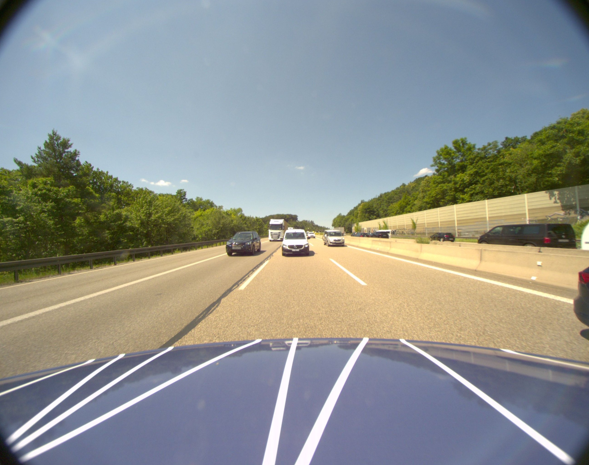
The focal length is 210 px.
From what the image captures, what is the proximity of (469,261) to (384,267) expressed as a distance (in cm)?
298

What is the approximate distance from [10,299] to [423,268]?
1369 centimetres

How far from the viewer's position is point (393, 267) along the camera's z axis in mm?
9202

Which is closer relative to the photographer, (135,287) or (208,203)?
(135,287)

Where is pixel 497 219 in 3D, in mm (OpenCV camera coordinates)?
(29806, -1867, 30277)

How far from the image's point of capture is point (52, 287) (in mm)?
7086

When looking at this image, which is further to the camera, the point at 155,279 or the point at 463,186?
the point at 463,186

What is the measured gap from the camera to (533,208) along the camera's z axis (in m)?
27.2

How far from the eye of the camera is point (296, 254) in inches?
602

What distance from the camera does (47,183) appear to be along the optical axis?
15.5 m

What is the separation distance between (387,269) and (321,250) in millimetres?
9509

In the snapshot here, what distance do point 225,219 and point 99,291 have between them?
35980mm

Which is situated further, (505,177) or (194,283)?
(505,177)

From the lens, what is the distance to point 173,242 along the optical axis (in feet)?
91.7

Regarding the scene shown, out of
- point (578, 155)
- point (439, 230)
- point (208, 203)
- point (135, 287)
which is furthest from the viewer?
point (208, 203)

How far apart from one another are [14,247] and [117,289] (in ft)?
42.6

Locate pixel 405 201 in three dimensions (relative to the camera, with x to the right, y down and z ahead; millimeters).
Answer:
(37255, -10331, 69353)

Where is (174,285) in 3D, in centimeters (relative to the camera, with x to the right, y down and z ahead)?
(-399, 175, 689)

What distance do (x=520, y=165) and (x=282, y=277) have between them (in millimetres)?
48009

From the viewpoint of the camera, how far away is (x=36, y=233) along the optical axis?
14.9 meters

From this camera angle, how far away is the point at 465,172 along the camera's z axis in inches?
1461

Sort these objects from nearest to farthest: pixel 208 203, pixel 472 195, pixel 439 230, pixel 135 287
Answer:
pixel 135 287
pixel 472 195
pixel 439 230
pixel 208 203

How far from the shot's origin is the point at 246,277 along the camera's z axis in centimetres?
784
